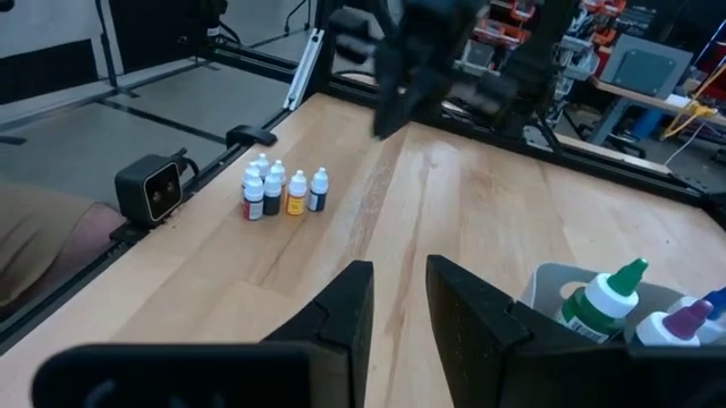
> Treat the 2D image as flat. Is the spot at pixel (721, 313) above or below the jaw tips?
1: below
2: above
1
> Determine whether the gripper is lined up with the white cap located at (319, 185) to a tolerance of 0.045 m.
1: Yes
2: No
2
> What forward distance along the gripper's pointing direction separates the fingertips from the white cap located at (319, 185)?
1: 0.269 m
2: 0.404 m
1
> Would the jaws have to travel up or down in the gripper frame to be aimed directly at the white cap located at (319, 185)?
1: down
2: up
1
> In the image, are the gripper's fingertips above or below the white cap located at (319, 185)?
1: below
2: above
1
